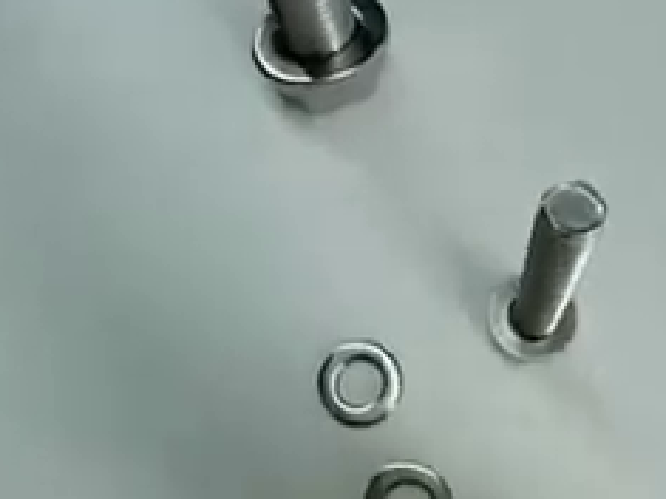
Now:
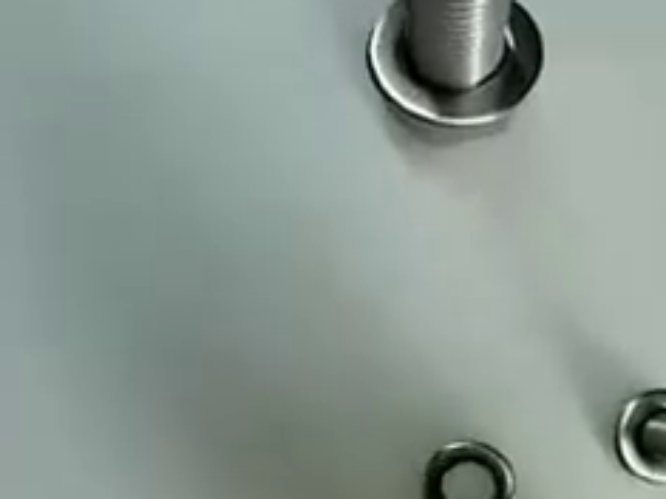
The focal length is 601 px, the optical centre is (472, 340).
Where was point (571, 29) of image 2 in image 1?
[426, 14]
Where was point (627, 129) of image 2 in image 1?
[479, 77]
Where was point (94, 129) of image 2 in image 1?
[53, 152]
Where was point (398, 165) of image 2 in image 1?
[287, 136]
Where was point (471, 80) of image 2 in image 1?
[332, 48]
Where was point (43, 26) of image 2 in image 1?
[12, 85]
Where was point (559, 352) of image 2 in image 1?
[435, 260]
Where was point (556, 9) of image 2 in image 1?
[414, 2]
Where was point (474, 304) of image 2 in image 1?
[356, 231]
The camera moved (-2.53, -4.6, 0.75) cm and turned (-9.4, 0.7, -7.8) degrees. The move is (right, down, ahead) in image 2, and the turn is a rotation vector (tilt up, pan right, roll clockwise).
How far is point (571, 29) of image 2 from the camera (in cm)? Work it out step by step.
Same point in image 1: (426, 14)
Lens distortion: too large to triangulate
Estimated depth ≈ 13.6 cm
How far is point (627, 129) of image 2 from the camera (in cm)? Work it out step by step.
Same point in image 1: (479, 77)
Lens distortion: too large to triangulate
Estimated depth ≈ 13.5 cm
